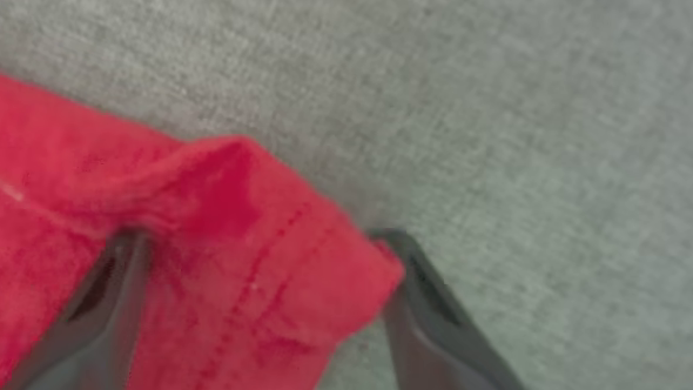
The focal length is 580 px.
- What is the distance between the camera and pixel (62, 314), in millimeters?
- around 77 mm
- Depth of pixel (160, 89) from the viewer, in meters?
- around 0.089 m
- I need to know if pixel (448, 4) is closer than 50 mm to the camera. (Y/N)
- N
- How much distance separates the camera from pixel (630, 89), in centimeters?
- around 10.9 cm
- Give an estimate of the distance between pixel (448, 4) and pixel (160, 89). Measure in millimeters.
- around 50 mm
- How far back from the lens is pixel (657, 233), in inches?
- around 4.5 in
